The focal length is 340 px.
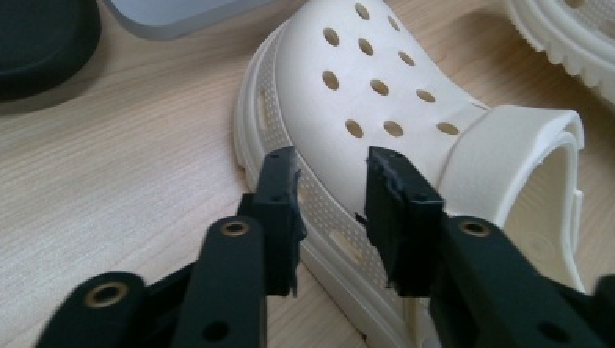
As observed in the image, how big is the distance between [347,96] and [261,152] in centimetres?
4.9

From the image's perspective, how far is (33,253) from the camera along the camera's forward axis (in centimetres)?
14.1

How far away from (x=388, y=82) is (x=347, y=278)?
94 millimetres

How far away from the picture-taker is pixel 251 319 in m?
0.051

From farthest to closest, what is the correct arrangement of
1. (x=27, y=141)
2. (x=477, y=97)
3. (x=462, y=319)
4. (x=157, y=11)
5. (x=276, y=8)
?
(x=477, y=97) → (x=276, y=8) → (x=157, y=11) → (x=27, y=141) → (x=462, y=319)

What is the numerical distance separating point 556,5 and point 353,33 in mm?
178

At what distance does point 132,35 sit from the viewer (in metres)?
0.191

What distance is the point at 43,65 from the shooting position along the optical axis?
0.153 meters

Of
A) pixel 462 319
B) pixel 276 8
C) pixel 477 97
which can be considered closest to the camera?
pixel 462 319

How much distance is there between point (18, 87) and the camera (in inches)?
5.90

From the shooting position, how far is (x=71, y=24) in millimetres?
163

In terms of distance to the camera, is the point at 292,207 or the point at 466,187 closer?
the point at 292,207

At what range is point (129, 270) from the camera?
0.495 ft

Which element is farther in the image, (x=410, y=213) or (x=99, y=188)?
(x=99, y=188)

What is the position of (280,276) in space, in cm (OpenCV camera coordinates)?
(-0.7, 2.4, 8.1)

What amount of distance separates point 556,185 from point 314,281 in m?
0.119

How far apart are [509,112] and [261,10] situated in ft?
0.556

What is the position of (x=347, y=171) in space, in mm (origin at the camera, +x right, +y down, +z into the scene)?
(15, -1, 131)

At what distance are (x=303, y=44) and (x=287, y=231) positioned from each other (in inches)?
4.13

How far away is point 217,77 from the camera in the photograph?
7.85 inches

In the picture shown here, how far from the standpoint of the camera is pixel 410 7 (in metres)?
0.280

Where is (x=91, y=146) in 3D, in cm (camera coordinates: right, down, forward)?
(-10.7, -1.4, 16.3)
